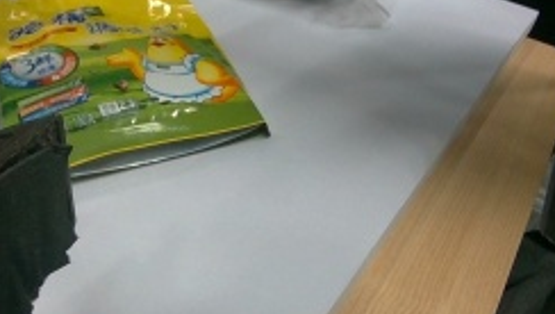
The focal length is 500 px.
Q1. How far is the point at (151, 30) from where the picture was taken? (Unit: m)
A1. 0.313 m

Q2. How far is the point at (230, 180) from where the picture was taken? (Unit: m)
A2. 0.245 m

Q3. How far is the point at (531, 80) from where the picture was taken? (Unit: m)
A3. 0.417 m

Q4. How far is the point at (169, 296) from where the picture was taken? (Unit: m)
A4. 0.192 m

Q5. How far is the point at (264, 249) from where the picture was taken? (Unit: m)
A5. 0.217 m

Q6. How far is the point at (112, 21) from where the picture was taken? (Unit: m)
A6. 0.315 m

